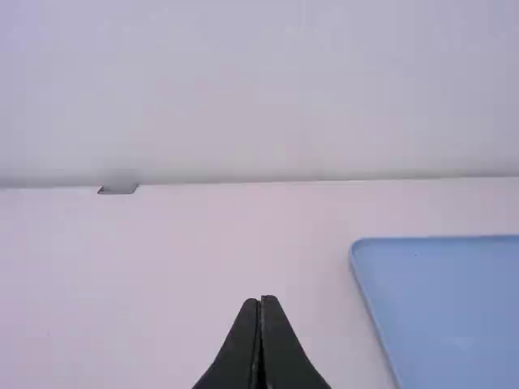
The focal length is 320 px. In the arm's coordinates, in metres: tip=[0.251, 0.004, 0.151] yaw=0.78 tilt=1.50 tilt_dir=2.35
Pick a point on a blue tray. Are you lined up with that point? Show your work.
Blue tray: pixel (445, 308)
Going straight down, the gripper lands: below the picture
Offset right in the picture ≈ 0.189 m
Offset up in the picture ≈ 0.162 m
Picture right, in the arm's axes = (cos(yaw), sin(yaw)) = (cos(0.78), sin(0.78)) = (0.711, 0.703)
Picture up, in the arm's axes = (-sin(yaw), cos(yaw)) = (-0.703, 0.711)
Move = offset right × picture right + offset up × picture up = 0.189 × (0.711, 0.703) + 0.162 × (-0.703, 0.711) = (0.020, 0.248) m
Goal = tip + move = (0.251, 0.004) + (0.020, 0.248) = (0.271, 0.252) m
Length of the move = √(0.020² + 0.248²) = 0.249 m
Lined up (within 0.02 m)? 0.249 ≥ 0.02, so no
